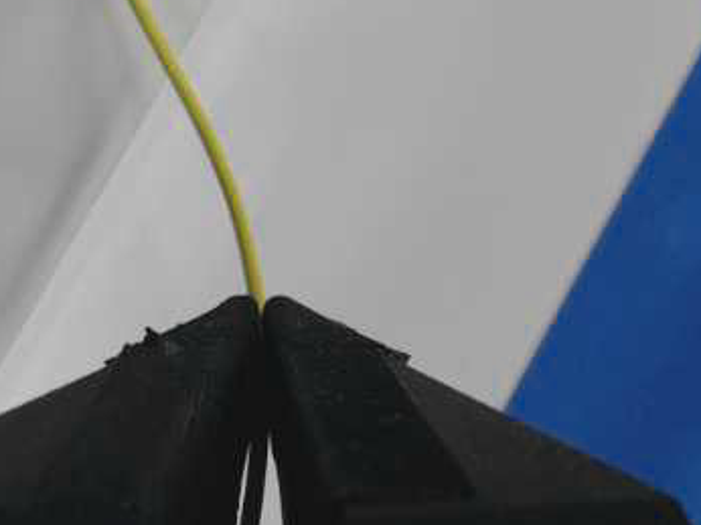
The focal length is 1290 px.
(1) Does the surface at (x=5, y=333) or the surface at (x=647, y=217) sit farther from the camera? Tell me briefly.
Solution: the surface at (x=647, y=217)
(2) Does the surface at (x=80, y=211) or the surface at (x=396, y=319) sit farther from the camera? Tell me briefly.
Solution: the surface at (x=396, y=319)
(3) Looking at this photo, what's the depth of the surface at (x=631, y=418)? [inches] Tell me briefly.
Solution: 10.0 in, roughly.
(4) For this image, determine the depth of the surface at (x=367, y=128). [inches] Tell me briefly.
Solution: I'd say 8.8 in.
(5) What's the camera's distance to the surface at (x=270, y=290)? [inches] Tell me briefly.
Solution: 8.7 in from the camera.
